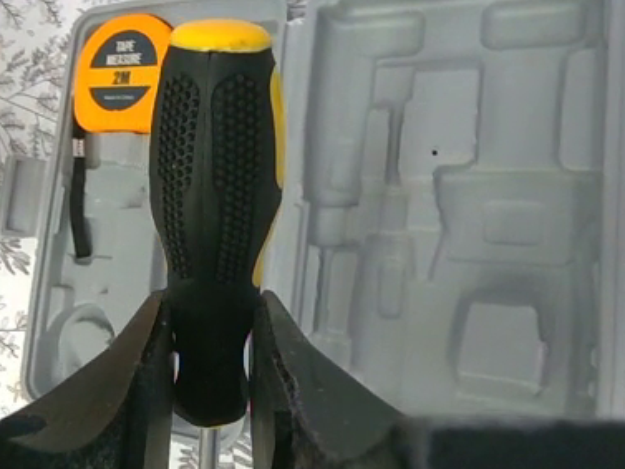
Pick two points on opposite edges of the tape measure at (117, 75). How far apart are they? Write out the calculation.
Actual span ≈ 5.8 cm
Endpoints: (106, 132), (131, 15)
Span in the image = √((131 − 106)² + (132 − 15)²) = 120 px
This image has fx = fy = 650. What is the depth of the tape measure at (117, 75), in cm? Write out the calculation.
Distance = focal length × actual span / span in the image = 650 × 5.8 / 120 = 31.4 cm
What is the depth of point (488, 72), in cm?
25.5
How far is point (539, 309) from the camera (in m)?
0.226
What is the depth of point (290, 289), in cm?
26.2
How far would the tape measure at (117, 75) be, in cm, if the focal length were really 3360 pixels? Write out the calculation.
Distance = focal length × actual span / span in the image = 3360 × 5.8 / 120 = 162.4 cm
